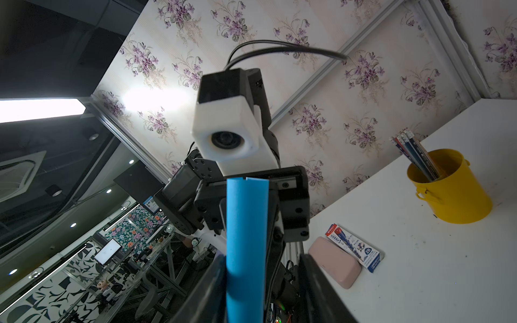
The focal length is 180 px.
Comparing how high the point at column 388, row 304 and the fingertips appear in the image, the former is lower.
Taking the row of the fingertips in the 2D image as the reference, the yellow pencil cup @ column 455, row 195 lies above it.
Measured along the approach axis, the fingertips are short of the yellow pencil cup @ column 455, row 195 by 22 cm.
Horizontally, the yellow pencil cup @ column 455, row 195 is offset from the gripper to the right.
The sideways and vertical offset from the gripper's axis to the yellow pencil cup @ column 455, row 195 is 37 cm to the right and 12 cm down.
